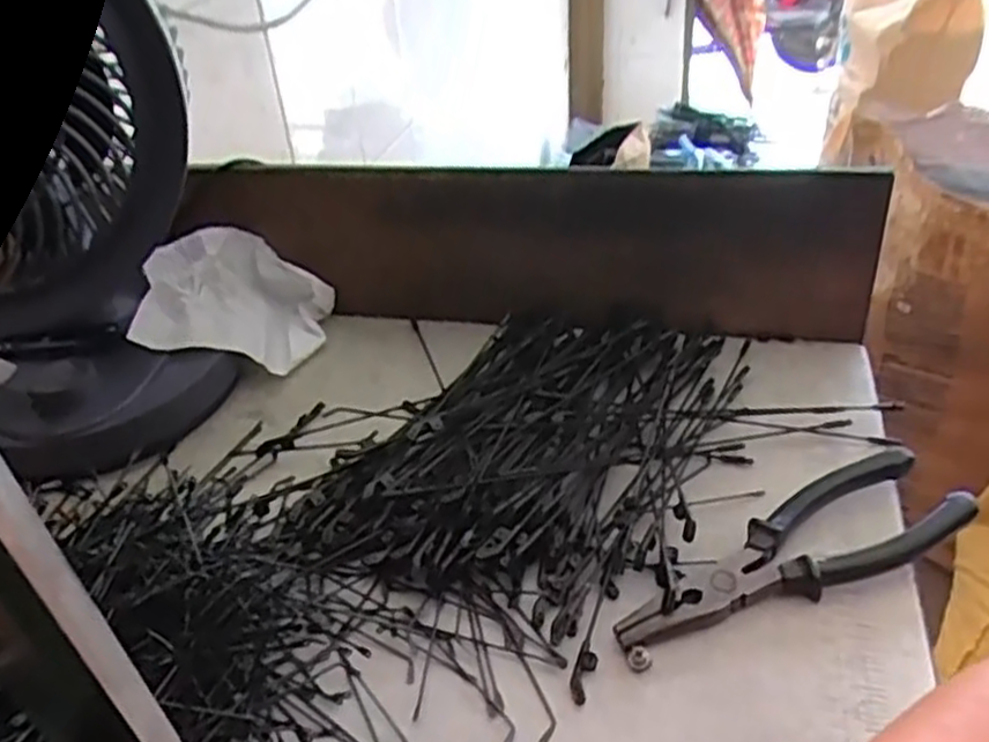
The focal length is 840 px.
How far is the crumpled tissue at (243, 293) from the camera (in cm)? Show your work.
Edge pixels: (143, 266), (334, 306)
Physical size across the line of sight ~ 13.2 cm
Size in the image = sqrt((334 - 143)**2 + (306 - 266)**2) = 195 px
Depth = focal length * physical size / size in the image = 840 * 13.2 / 195 = 56.9 cm
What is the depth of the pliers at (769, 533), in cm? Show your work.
Edge pixels: (615, 638), (968, 491)
Physical size across the line of sight ~ 17.7 cm
Size in the image = sqrt((968 - 615)**2 + (638 - 491)**2) = 382 px
Depth = focal length * physical size / size in the image = 840 * 17.7 / 382 = 38.9 cm
